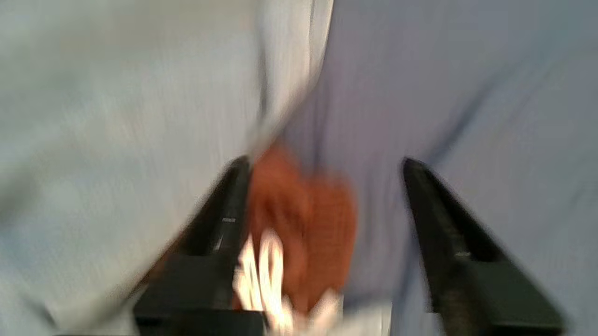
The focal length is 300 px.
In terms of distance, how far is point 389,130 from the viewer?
0.24 metres

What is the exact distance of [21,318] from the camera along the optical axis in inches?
6.49

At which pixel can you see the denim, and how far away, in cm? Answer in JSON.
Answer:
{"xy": [117, 117], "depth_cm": 18.1}

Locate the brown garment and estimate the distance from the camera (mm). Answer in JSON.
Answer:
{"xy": [303, 210], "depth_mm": 194}

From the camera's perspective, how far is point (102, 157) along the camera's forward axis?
0.585 ft

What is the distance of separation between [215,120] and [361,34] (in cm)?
13.1

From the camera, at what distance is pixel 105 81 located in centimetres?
17.9

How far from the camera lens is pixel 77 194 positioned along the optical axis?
174 millimetres

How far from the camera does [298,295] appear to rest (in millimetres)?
200

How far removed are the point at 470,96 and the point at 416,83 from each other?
0.165 feet

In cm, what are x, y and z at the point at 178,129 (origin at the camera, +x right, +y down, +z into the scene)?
(-7.6, -2.6, 18.9)

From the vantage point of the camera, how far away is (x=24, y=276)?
16.6 centimetres

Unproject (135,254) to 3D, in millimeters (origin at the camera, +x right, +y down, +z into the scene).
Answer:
(-97, 49, 177)

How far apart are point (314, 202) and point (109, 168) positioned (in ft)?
0.41

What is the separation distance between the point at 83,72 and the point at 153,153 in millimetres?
61

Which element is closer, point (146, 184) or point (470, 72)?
point (146, 184)

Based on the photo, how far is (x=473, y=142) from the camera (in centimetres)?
25.0
